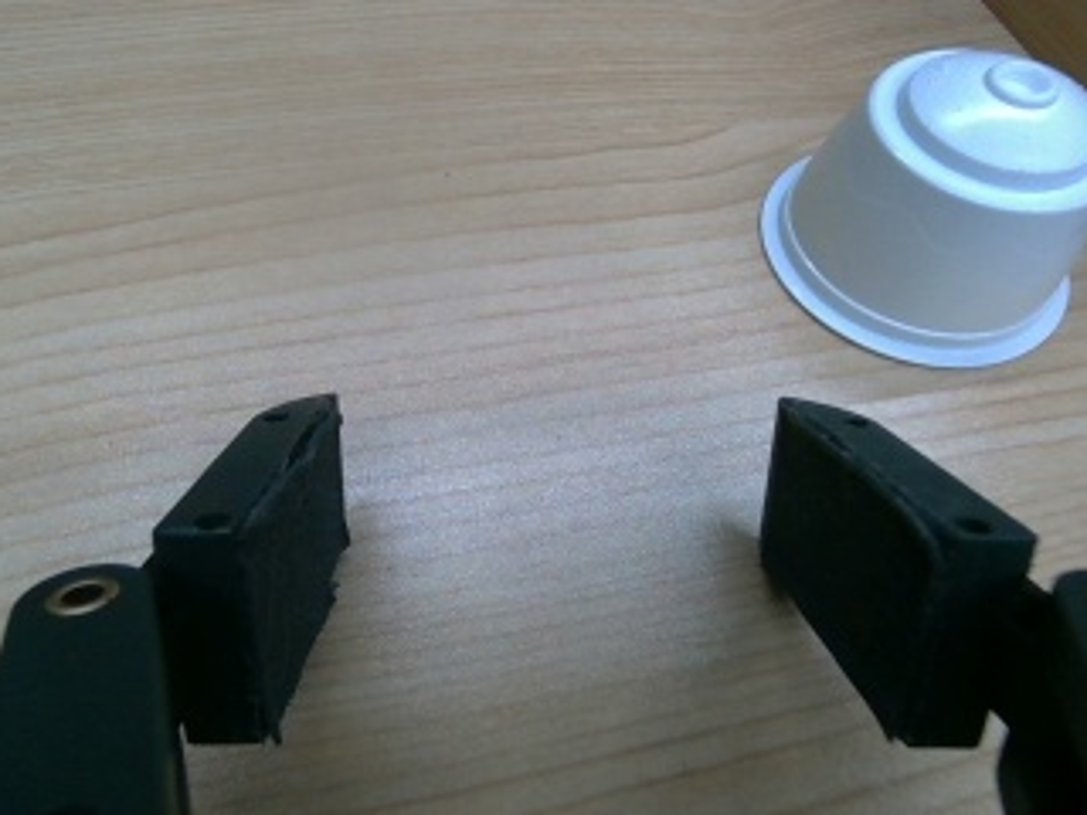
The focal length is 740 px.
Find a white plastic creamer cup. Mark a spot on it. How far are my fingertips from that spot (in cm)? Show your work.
Where the fingertips would meet: at (548, 457), depth: about 11.4 cm
White plastic creamer cup: at (929, 225), depth: about 11.2 cm
Forward = object depth - fingertip depth = 11.2 - 11.4 = -0.2 cm
Right of the fingertips: about 5.8 cm
Down from the fingertips: about -3.5 cm
Straight-line distance = sqrt(forward^2 + right^2 + down^2) = sqrt((-0.2)^2 + 5.8^2 + (-3.5)^2) = 6.8 cm
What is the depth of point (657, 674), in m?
0.100
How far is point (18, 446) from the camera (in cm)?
11.7
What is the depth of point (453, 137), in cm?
15.3
